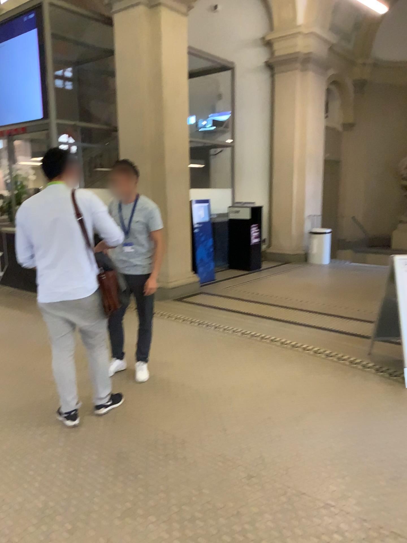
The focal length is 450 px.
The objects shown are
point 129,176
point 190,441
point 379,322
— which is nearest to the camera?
point 190,441

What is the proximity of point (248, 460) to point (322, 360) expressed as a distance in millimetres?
1716

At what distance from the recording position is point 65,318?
2865 mm

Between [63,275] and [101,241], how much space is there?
0.32 m

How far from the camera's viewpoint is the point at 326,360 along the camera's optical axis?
13.4 ft

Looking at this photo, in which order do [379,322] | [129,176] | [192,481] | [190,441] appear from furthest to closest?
[379,322], [129,176], [190,441], [192,481]

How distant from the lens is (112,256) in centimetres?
335

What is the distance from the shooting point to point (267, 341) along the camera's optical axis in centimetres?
455

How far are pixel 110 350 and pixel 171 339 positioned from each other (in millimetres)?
839

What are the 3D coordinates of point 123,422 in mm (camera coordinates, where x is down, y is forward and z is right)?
(1022, 3023, -547)

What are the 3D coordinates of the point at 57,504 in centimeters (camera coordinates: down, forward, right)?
(117, 223, -73)

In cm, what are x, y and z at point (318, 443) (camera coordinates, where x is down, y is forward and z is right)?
(106, 276, 70)

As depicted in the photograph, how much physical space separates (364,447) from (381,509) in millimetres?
536

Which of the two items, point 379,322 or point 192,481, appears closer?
point 192,481

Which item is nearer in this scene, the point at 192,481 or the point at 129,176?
the point at 192,481

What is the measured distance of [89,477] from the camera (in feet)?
8.05

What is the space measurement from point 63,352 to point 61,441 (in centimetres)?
55

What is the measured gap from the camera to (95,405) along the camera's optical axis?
3119 mm

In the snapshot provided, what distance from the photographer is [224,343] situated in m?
4.55

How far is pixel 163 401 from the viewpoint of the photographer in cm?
333

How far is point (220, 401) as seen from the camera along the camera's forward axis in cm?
333

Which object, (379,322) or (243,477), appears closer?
(243,477)

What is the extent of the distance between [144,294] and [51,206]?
1.14 metres
